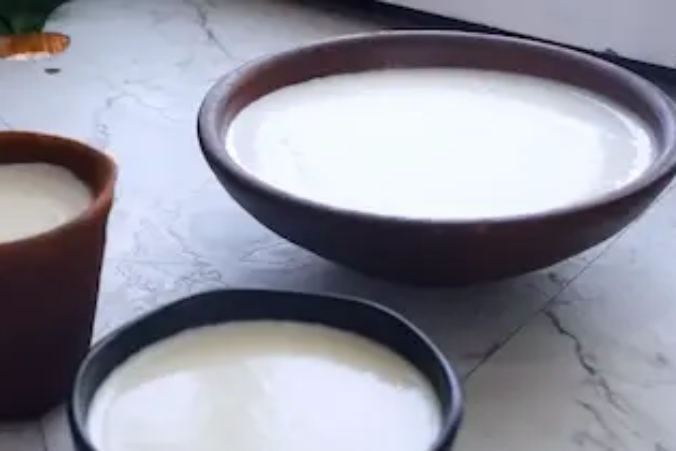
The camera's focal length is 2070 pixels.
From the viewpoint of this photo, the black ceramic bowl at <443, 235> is 72.6 cm away.
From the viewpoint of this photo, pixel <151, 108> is 99.5 cm away.
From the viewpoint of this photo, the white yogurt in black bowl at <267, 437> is 66.5 cm away.
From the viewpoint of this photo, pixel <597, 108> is 83.5 cm away.
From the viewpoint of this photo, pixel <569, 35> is 102.3 cm away.
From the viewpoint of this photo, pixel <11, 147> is 75.5 cm away.
